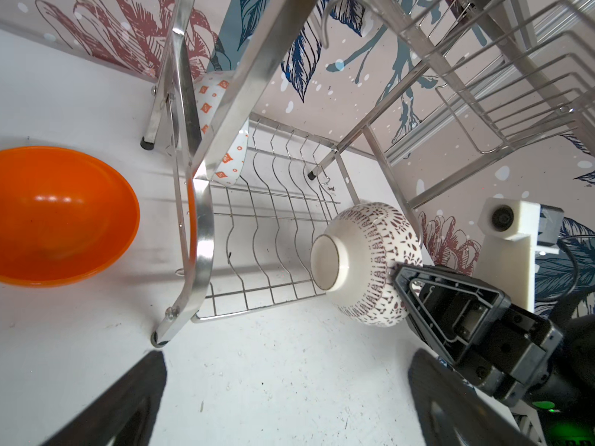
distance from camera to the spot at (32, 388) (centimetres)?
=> 17.4 cm from the camera.
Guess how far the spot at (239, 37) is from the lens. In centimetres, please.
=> Looks like 41.8 cm.
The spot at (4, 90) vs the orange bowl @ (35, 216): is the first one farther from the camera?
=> Yep.
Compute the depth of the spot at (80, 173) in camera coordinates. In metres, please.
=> It's 0.215 m away.
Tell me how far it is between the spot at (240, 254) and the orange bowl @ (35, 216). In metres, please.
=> 0.203 m
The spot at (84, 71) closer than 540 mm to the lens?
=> Yep.
